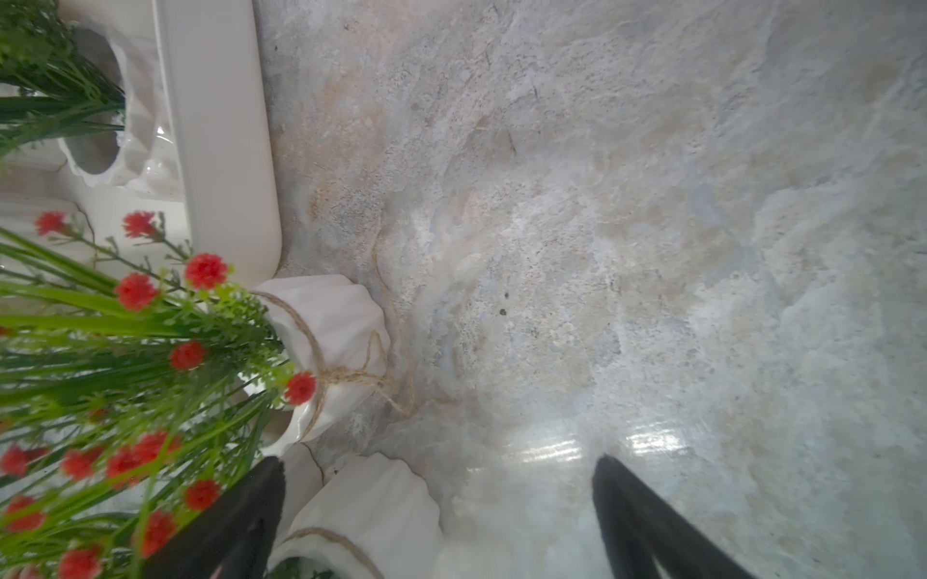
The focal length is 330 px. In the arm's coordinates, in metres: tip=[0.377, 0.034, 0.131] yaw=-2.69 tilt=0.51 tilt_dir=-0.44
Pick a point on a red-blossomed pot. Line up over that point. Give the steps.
Red-blossomed pot: pixel (339, 312)
Spot straight below the gripper: (510, 358)
Gap right in the image: about -0.097 m
Gap up in the image: about 0.029 m
Image right, in the arm's axes = (cos(yaw), sin(yaw)) = (cos(-2.69), sin(-2.69)) = (-0.900, -0.436)
Image up, in the arm's axes = (-sin(yaw), cos(yaw)) = (0.436, -0.900)
Move = gap right * image right + gap up * image up = -0.097 * (-0.900, -0.436) + 0.029 * (0.436, -0.900) = (0.100, 0.016) m
Goal = tip + move = (0.377, 0.034) + (0.100, 0.016) = (0.477, 0.050) m
Distance to move = sqrt(0.100^2 + 0.016^2) = 0.101 m
Lined up to begin with (within 0.02 m)? 0.101 >= 0.02, so no
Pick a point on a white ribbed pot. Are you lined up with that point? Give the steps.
White ribbed pot: pixel (130, 158)
Spot straight below the gripper: (510, 358)
Gap right in the image: about -0.212 m
Gap up in the image: about 0.115 m
Image right, in the arm's axes = (cos(yaw), sin(yaw)) = (cos(-2.69), sin(-2.69)) = (-0.900, -0.436)
Image up, in the arm's axes = (-sin(yaw), cos(yaw)) = (0.436, -0.900)
Move = gap right * image right + gap up * image up = -0.212 * (-0.900, -0.436) + 0.115 * (0.436, -0.900) = (0.241, -0.011) m
Goal = tip + move = (0.377, 0.034) + (0.241, -0.011) = (0.618, 0.023) m
Distance to move = sqrt(0.241^2 + (-0.011)^2) = 0.241 m
Lined up (within 0.02 m)? 0.241 >= 0.02, so no
